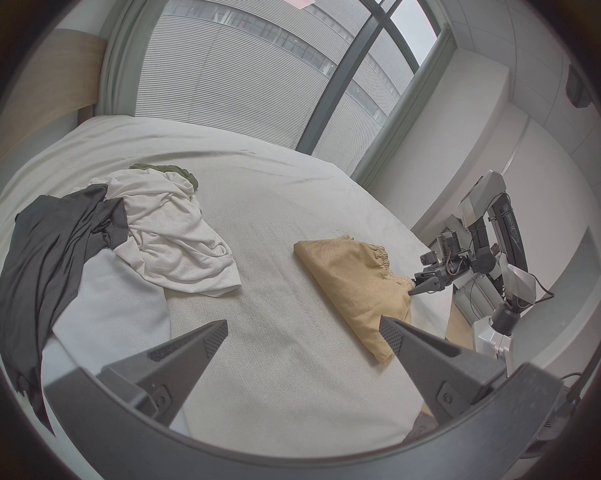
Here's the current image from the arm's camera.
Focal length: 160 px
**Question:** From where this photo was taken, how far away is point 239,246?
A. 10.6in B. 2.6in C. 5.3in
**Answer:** A

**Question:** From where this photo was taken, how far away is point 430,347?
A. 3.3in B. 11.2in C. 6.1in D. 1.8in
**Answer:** D

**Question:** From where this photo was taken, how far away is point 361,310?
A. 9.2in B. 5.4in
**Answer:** A

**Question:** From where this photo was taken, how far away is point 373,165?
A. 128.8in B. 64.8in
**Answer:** B

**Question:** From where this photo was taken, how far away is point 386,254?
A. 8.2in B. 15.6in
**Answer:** B

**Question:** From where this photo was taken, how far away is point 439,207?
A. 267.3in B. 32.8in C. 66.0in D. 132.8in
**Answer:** C

